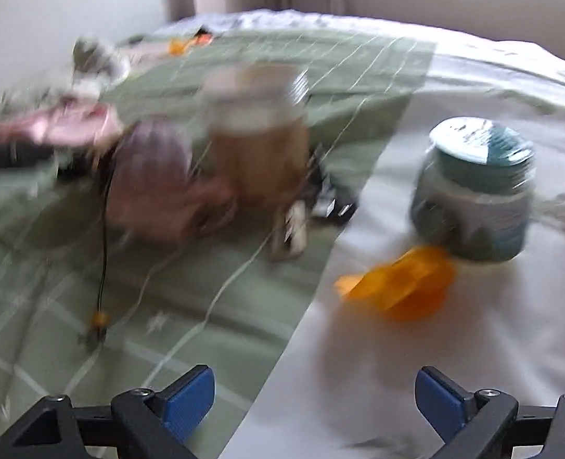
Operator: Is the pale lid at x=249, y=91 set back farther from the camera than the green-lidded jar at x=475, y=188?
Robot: Yep.
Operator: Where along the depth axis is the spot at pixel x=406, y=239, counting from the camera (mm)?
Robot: Around 259 mm.
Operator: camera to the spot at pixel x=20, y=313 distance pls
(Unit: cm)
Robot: Around 22.0 cm.
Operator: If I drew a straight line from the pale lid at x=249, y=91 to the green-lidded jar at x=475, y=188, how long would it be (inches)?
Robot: Around 5.9 in.
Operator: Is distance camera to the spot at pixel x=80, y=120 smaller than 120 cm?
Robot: Yep.
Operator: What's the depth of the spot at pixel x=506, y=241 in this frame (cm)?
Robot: Around 21.0 cm.
